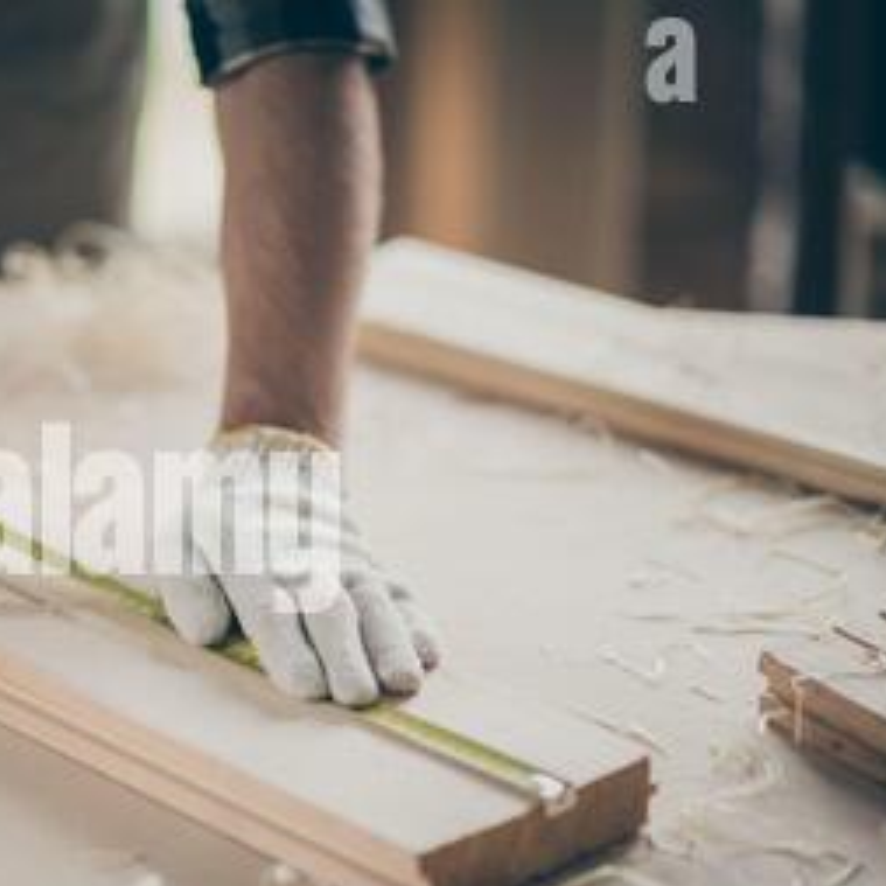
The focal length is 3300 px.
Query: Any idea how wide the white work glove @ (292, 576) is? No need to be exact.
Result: 0.1m wide.
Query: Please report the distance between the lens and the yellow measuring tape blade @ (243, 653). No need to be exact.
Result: Maybe 1.5m.
